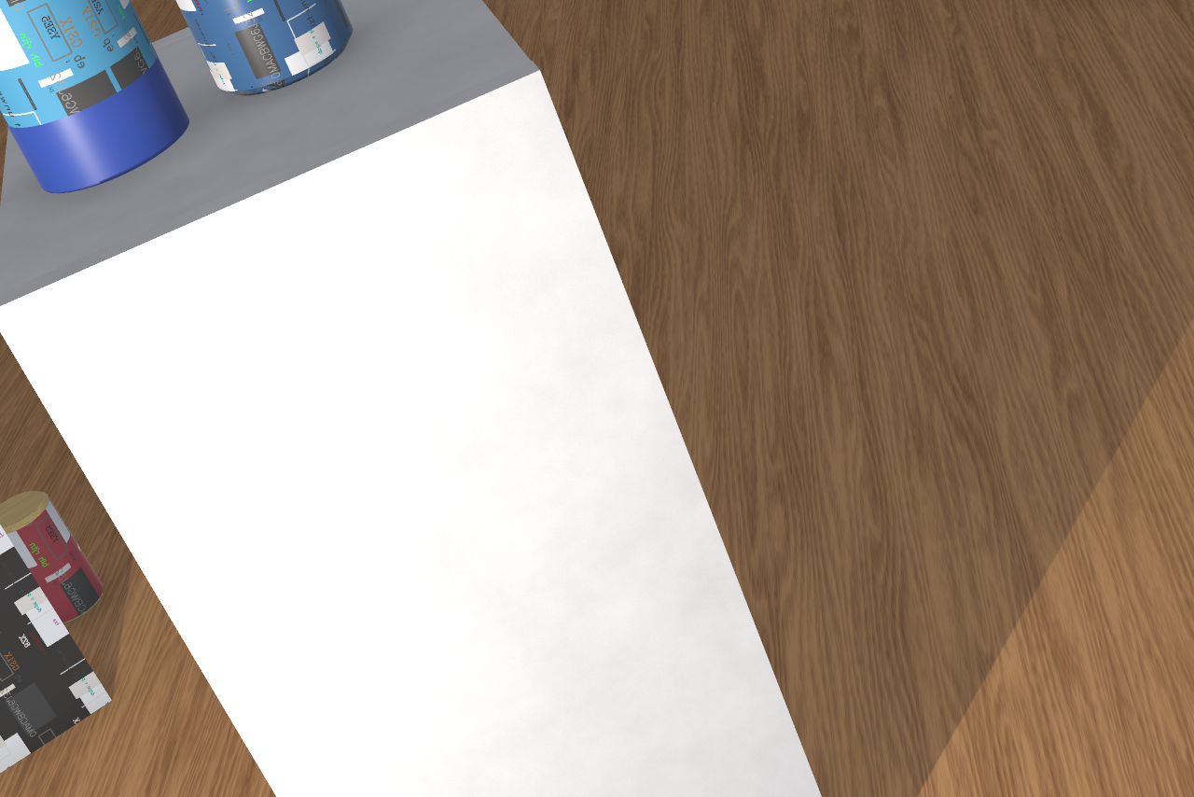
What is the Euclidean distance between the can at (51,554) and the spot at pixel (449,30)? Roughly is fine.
roughly 3ft
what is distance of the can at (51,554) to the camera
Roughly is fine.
roughly 6ft
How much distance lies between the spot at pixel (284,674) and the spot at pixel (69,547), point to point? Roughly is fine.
roughly 3ft
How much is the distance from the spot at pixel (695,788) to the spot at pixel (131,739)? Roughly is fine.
roughly 2ft
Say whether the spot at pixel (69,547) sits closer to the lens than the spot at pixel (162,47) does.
no
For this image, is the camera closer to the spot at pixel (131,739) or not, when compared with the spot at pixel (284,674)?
no
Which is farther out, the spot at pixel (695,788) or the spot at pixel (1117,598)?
the spot at pixel (1117,598)
